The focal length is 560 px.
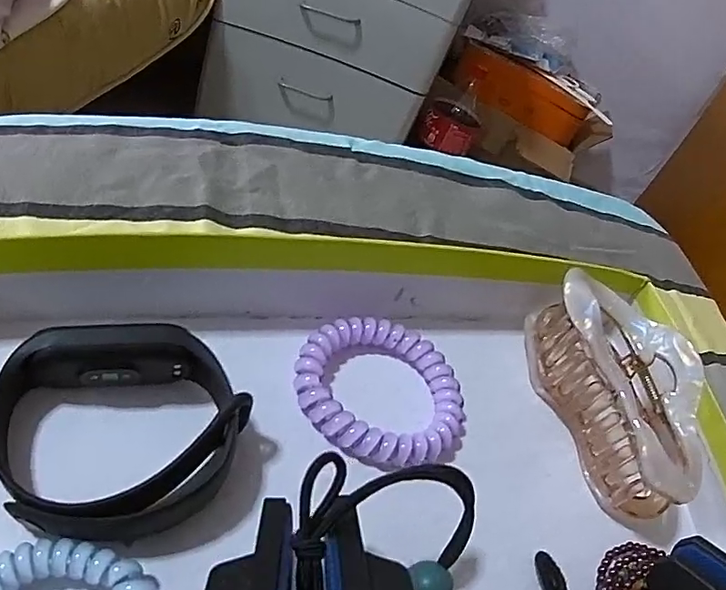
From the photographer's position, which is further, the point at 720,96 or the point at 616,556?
the point at 720,96

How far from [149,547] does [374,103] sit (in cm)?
87.3

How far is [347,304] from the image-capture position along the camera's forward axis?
178 mm

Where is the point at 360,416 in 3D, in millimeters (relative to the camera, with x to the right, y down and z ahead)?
(0, 35, 160)

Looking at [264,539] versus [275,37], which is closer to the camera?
[264,539]

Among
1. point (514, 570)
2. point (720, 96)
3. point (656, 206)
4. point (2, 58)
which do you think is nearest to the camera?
point (514, 570)

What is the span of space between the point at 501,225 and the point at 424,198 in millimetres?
41

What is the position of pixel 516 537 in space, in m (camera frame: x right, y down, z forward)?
(0.048, 0.071, 0.153)

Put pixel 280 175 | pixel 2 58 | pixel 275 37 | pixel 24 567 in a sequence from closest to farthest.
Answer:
pixel 24 567
pixel 280 175
pixel 2 58
pixel 275 37

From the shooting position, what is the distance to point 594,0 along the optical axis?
3.463ft

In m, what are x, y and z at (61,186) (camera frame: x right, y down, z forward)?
(-0.108, -0.043, 0.181)

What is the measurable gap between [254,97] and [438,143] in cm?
34.2

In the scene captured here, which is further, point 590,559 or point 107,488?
point 590,559

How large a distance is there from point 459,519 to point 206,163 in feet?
0.525

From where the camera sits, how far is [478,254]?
184 mm

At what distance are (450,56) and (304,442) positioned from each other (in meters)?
1.064

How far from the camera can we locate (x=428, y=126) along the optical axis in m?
0.998

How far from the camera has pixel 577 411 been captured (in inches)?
7.13

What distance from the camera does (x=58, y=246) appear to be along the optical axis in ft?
0.422

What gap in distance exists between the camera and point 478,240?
246 mm

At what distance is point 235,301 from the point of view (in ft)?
0.529

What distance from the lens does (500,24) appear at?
43.25 inches

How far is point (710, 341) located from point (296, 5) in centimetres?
77.0
